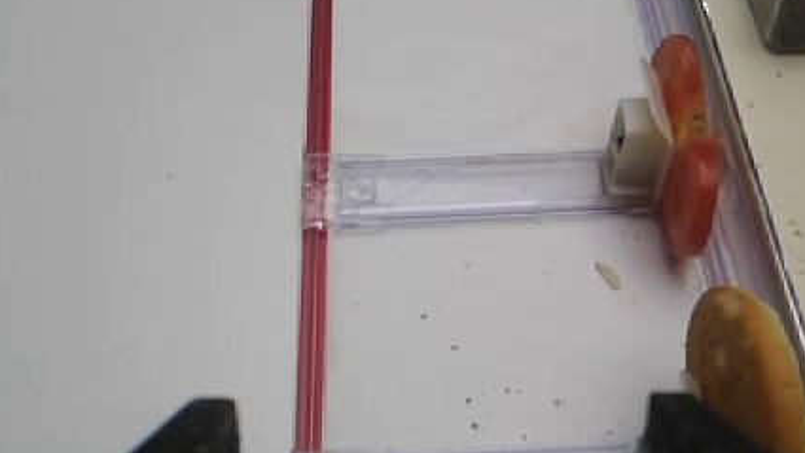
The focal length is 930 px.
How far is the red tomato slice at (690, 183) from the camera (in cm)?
35.8
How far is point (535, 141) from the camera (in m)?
0.425
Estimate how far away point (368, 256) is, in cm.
39.0
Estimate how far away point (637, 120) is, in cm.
37.3
